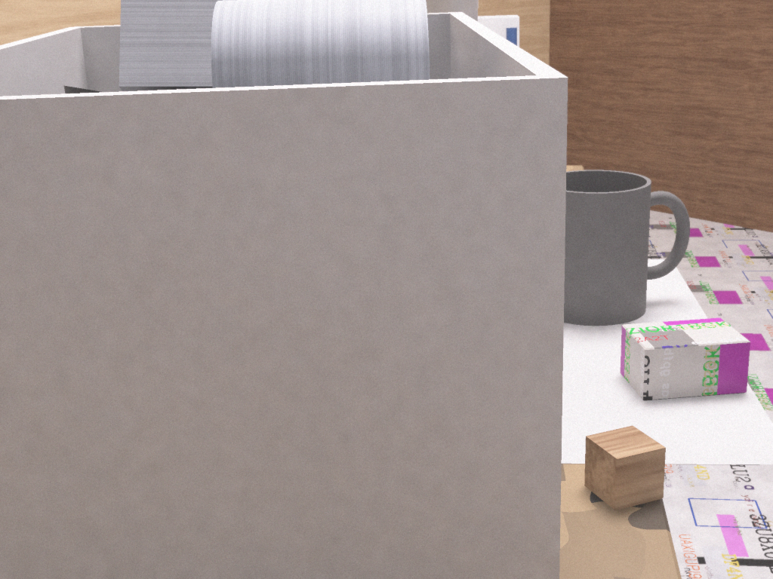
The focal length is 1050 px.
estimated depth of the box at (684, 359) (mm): 621
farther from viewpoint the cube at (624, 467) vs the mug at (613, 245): mug
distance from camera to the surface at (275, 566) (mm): 393
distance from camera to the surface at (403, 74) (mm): 466
